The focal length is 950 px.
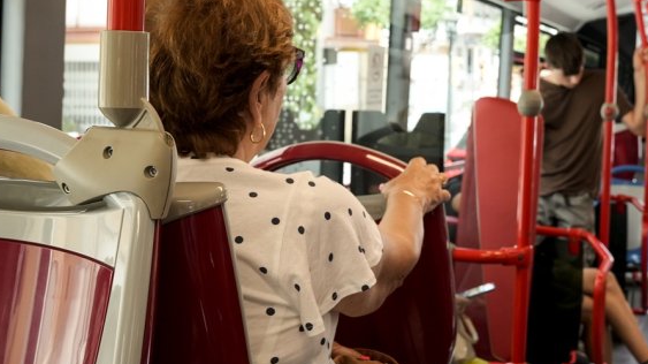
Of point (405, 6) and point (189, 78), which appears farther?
point (405, 6)

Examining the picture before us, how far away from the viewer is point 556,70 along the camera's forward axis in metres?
4.97

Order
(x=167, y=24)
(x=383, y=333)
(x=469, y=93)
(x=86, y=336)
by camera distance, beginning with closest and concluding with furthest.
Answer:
(x=86, y=336)
(x=167, y=24)
(x=383, y=333)
(x=469, y=93)

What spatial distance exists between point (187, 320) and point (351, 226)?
1.16 feet

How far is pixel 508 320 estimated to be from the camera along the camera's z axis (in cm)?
392

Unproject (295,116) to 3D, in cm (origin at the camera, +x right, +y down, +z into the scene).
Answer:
(-10, -24, 353)

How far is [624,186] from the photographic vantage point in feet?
23.3

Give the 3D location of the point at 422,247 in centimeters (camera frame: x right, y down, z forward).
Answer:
(18, 12, 172)

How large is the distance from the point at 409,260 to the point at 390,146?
1.94 m

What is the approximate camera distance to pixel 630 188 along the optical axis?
23.1 ft

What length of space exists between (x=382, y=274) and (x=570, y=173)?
374 centimetres

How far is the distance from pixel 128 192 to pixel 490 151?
309 centimetres

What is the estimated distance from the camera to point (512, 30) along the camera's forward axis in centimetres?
477

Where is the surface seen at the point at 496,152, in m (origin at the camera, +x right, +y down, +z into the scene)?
(0.70, -0.12, 3.84)

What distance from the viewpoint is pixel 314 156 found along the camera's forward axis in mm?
1795

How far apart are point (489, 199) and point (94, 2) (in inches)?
72.4

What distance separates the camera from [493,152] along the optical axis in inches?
151

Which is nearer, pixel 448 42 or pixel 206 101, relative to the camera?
pixel 206 101

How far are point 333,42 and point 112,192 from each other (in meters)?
2.74

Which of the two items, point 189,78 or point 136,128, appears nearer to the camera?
point 136,128

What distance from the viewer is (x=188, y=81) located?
131 cm

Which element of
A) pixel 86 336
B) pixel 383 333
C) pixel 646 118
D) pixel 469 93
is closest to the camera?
pixel 86 336

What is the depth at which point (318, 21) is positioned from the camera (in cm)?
360
